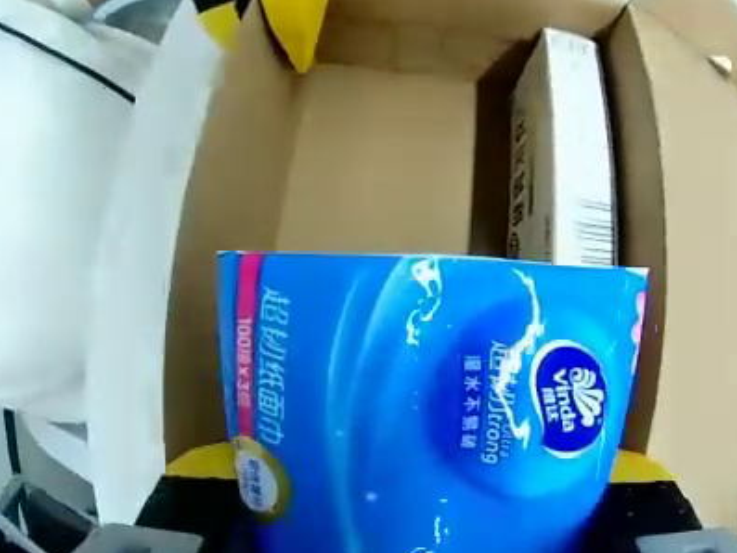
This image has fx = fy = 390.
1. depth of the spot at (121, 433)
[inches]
around 7.7 inches
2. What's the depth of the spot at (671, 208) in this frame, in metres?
around 0.103 metres
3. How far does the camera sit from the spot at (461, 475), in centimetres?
around 6.4 centimetres
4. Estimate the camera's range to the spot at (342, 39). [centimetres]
around 18.2 centimetres
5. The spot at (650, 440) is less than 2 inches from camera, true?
no
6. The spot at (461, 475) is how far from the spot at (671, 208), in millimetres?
around 112 millimetres
